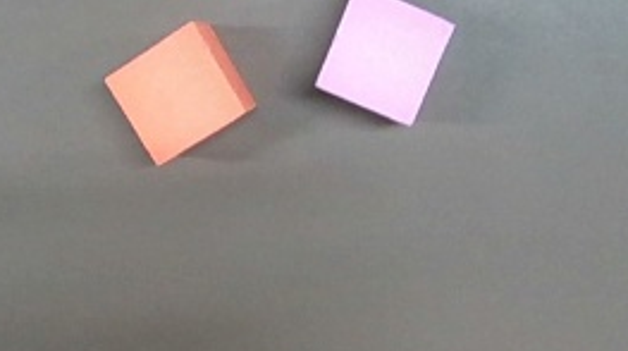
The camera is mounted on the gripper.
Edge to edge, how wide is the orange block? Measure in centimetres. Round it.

7 cm.

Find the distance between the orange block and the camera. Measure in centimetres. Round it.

53 cm.

